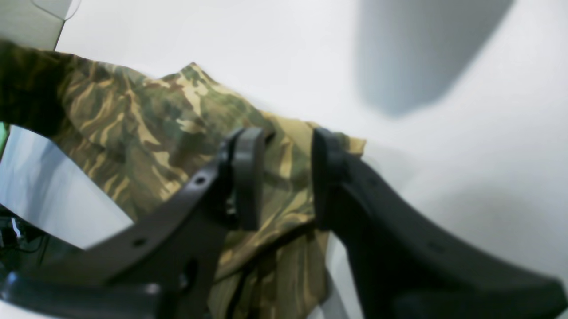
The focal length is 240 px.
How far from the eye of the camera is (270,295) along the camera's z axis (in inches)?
7.53

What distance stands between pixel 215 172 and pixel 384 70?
166mm

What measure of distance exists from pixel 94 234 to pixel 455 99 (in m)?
0.417

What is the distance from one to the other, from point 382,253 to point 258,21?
27.1cm

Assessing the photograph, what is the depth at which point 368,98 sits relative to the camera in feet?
0.634

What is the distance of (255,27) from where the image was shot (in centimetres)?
26.4

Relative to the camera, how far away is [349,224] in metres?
0.082

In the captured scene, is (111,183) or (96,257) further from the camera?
(111,183)

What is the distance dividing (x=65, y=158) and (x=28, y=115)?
85 mm

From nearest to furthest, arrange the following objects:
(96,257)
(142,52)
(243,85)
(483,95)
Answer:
(96,257)
(483,95)
(243,85)
(142,52)

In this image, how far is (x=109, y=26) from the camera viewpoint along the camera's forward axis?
0.421 metres

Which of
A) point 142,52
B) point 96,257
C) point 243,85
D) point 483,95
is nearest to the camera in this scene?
point 96,257

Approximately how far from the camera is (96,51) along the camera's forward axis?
423 mm

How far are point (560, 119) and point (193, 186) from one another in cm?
20.6

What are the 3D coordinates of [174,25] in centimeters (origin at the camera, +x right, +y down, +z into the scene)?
(-15.1, -18.5, 33.1)

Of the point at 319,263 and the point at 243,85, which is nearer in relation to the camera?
the point at 319,263

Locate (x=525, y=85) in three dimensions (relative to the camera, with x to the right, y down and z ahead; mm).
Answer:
(154, -48, 153)

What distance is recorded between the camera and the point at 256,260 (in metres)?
0.202

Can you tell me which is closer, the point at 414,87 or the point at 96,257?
the point at 96,257

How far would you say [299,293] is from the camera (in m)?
0.179

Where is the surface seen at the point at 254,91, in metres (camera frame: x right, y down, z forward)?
(-0.031, -0.069, 0.245)

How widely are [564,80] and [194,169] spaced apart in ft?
0.901

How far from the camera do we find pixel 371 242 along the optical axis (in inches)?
2.75
